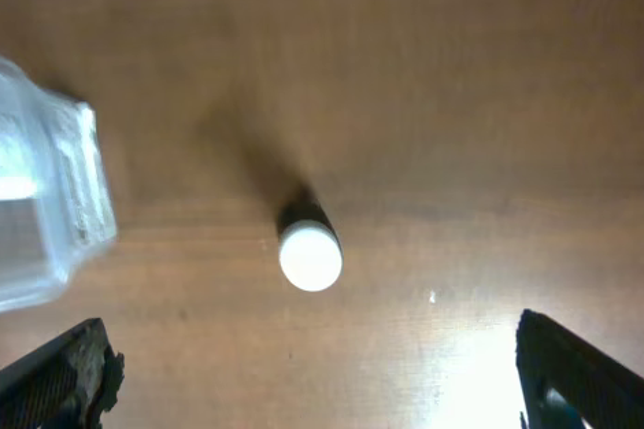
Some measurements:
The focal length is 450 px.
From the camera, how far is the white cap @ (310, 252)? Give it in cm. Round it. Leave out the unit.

23

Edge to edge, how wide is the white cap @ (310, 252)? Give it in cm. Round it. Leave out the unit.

3

